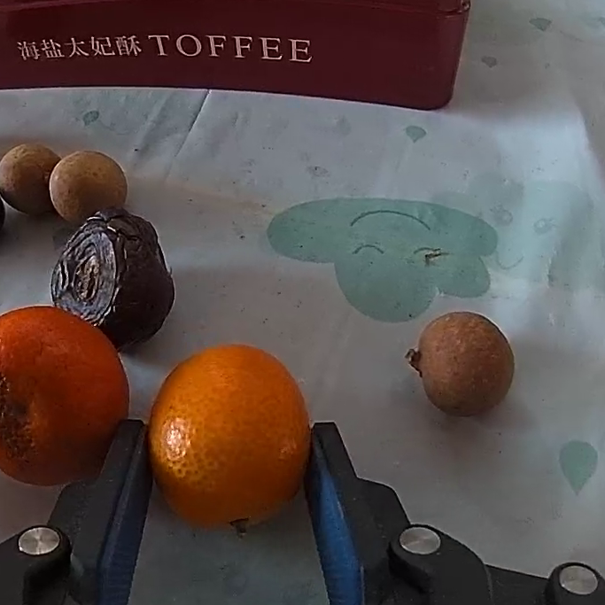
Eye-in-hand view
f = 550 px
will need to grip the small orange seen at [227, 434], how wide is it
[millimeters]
approx. 32 mm
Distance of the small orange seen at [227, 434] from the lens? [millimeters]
approx. 100 mm
